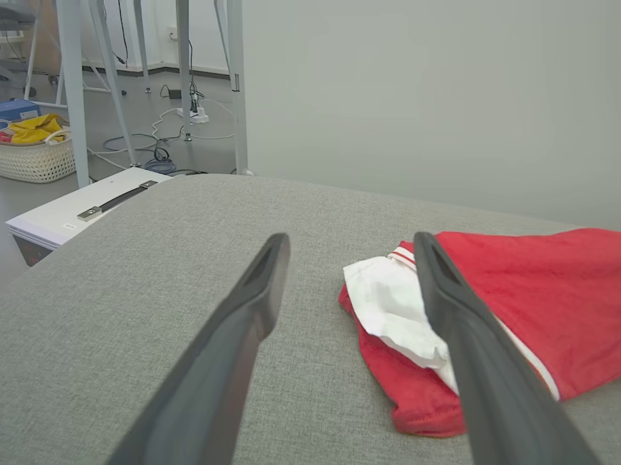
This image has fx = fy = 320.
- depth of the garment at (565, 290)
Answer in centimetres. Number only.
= 24.4
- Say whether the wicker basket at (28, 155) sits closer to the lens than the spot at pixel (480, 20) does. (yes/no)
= No.
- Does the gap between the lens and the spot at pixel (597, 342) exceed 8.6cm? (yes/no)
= Yes.
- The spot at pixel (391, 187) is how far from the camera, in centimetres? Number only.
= 69.0
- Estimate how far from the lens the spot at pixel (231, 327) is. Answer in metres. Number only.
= 0.072
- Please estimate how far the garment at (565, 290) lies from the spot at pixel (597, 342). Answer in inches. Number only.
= 1.8
